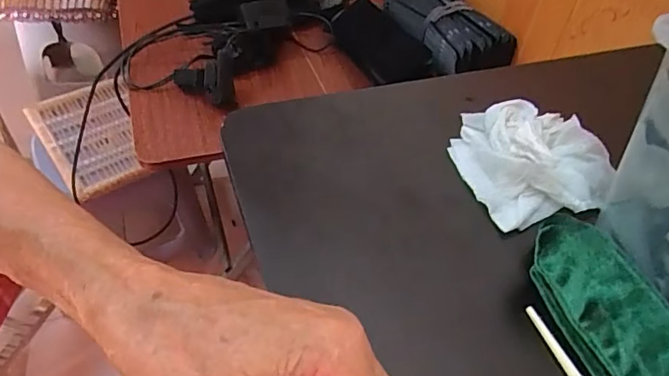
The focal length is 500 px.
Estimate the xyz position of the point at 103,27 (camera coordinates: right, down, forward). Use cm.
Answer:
(-64.4, -44.6, 139.7)

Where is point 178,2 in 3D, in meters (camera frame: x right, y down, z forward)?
(-0.361, -0.428, 1.161)

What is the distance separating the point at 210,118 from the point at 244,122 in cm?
35.0

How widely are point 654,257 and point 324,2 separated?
725 millimetres

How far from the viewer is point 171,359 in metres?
0.159

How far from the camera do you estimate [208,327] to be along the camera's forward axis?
163mm

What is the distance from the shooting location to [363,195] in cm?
34.0

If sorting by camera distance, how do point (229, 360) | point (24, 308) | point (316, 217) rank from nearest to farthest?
point (229, 360) < point (316, 217) < point (24, 308)

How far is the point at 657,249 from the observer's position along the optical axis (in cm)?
29.8

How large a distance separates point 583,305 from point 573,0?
531 mm

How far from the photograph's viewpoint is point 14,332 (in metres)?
1.032

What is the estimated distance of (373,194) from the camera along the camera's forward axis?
34.2 cm

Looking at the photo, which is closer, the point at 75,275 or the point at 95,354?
the point at 75,275

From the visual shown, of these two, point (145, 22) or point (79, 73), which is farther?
point (79, 73)

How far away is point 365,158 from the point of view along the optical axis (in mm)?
374

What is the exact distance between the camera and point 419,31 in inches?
31.61

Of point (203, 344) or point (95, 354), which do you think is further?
point (95, 354)

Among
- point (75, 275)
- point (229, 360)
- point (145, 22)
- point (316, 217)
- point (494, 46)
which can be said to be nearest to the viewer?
point (229, 360)

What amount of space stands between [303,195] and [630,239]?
0.212m

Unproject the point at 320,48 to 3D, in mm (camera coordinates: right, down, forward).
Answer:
(-25, -245, 880)

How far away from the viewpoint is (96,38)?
1.387 metres

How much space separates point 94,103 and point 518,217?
100.6 centimetres

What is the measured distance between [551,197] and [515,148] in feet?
0.138
